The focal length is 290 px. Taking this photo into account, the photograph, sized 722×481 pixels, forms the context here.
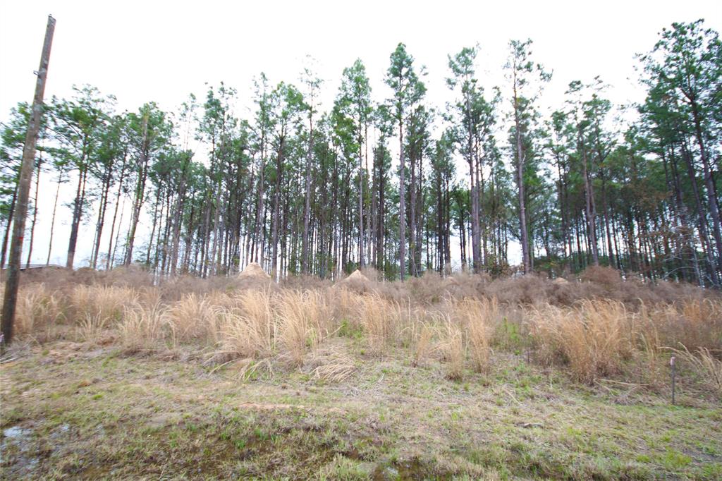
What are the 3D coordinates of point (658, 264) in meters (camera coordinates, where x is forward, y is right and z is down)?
(17.42, 17.65, 1.40)

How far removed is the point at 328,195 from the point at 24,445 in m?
28.2

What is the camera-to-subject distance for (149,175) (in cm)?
2491

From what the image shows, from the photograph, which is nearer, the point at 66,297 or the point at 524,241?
the point at 66,297

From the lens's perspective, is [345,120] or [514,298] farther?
[345,120]

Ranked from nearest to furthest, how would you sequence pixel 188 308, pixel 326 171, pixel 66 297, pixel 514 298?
pixel 188 308 → pixel 66 297 → pixel 514 298 → pixel 326 171

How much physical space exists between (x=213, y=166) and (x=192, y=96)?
5333 millimetres

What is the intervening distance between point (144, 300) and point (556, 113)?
26724 mm

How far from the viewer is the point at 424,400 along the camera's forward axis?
2941 millimetres

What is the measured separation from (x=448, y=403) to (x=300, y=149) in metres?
24.9

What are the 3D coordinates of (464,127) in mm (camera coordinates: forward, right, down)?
(21719, 7632, -8361)

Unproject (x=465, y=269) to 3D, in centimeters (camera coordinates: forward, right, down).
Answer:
(1834, 653, 178)

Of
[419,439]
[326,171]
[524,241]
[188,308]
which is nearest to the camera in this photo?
[419,439]

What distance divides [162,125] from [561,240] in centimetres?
4314

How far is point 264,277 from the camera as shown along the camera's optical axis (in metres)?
12.9

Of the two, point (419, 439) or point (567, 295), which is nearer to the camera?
point (419, 439)

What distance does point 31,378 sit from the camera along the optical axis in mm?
3420

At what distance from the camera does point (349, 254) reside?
108ft

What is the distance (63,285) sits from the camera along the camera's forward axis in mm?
9078

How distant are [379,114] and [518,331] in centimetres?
1919

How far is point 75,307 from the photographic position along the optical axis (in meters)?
6.52

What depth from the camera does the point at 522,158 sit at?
19.9 metres

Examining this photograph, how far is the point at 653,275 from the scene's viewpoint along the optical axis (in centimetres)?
1859
